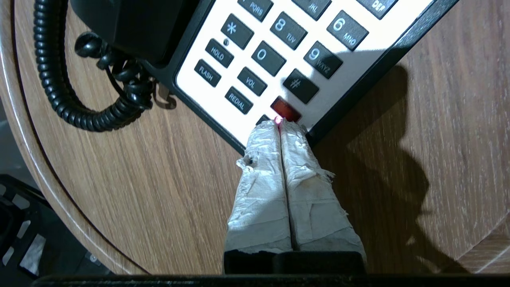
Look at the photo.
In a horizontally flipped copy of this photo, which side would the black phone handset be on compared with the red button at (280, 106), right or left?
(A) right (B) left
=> (A)
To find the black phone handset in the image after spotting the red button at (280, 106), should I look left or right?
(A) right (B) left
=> (B)
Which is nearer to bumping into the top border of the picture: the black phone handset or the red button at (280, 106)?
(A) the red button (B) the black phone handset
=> (B)
